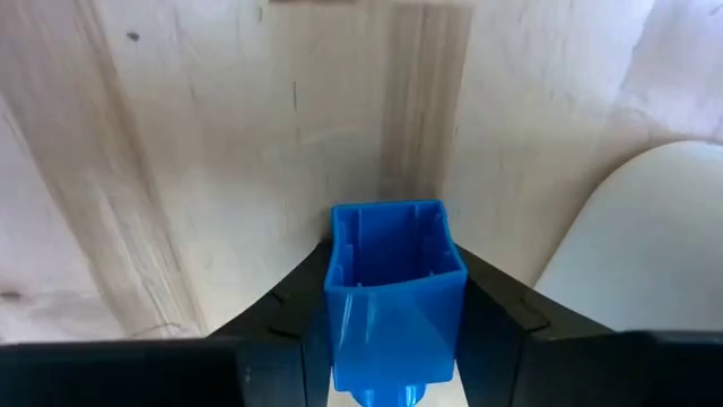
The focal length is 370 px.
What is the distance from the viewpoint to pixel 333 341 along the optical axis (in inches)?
3.10

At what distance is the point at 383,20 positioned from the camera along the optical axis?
80 millimetres

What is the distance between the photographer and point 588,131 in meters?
0.103

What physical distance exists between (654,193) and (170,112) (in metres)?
0.124

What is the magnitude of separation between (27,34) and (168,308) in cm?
7.9

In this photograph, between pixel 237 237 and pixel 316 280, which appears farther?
pixel 237 237

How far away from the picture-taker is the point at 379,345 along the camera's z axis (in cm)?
7.9

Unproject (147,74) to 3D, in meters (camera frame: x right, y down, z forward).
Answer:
(-0.046, -0.028, 0.079)

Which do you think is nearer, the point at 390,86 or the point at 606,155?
the point at 390,86

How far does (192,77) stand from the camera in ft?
0.264

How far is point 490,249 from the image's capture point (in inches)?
4.83

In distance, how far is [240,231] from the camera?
104 mm

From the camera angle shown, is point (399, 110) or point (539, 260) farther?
point (539, 260)

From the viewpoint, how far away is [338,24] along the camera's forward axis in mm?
79

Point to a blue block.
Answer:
(394, 277)

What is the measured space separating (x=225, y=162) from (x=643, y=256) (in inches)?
4.24

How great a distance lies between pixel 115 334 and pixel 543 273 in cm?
14.4

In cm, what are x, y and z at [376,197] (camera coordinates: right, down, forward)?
(0.5, -0.1, 10.5)
